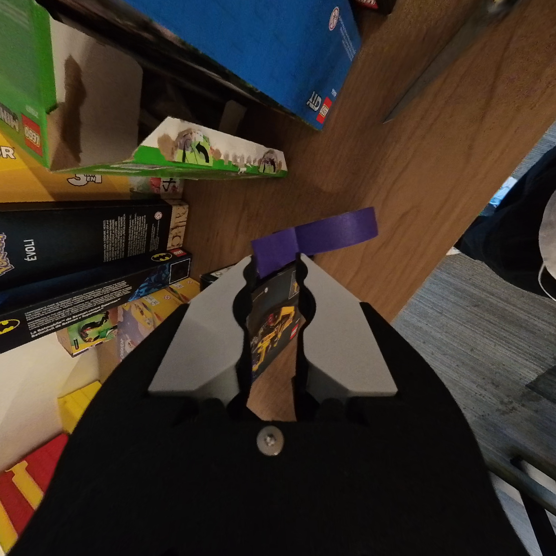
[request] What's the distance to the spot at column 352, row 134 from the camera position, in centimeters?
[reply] 23.3
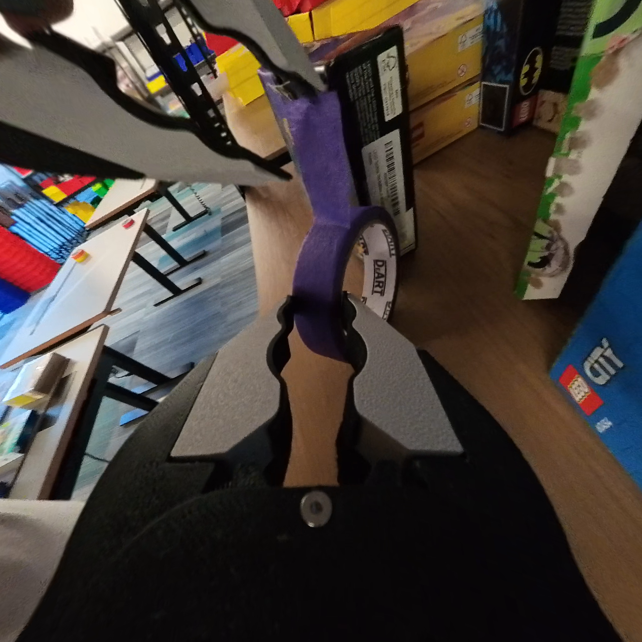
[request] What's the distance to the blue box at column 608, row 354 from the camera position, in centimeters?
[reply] 10.2
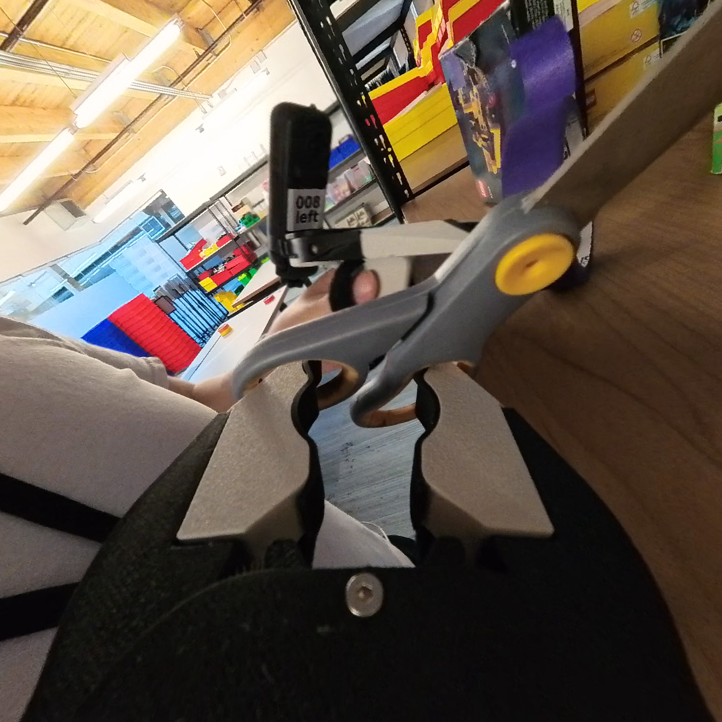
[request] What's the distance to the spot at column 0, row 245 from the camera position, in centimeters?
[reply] 495.8
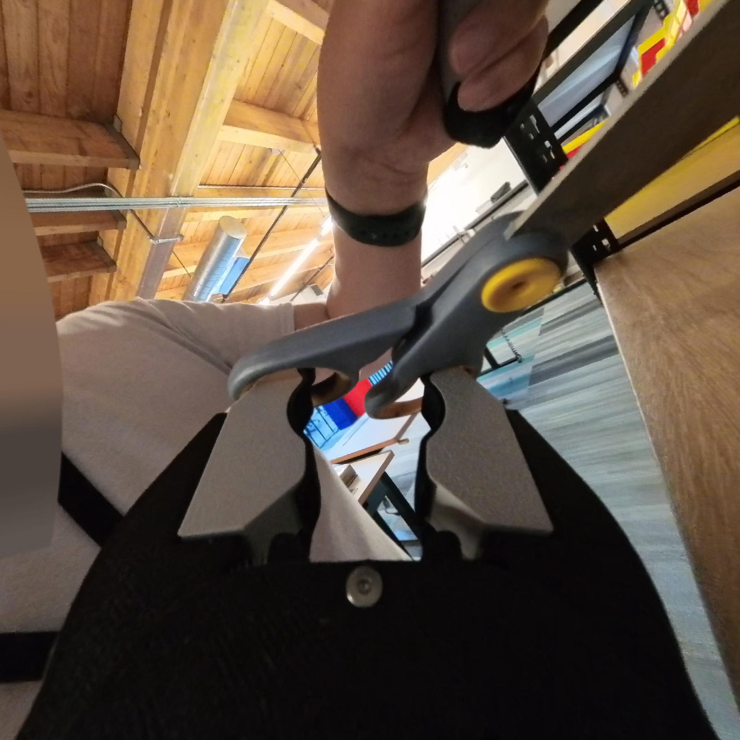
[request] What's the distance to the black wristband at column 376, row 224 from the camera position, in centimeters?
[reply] 19.4
